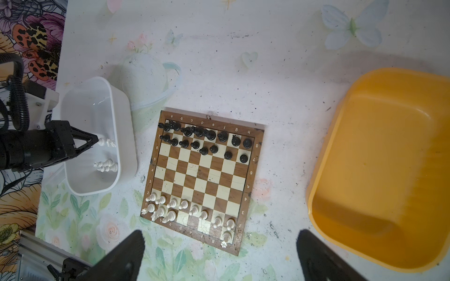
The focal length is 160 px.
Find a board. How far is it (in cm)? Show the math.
Pixel: (210, 180)
Endpoints: (148, 170), (251, 191)
Size in pixels = √((251 - 148)² + (191 - 170)²) = 105 px
Actual size ≈ 23.8 cm
Distance = focal length · actual size / size in pixels = 160 · 23.8 / 105 = 36.3 cm
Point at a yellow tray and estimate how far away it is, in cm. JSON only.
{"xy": [378, 189], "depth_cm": 26.6}
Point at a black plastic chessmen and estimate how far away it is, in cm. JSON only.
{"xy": [235, 141], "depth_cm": 31.2}
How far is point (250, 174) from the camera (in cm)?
30.9
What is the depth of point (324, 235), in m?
0.230
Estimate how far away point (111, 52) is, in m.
0.435
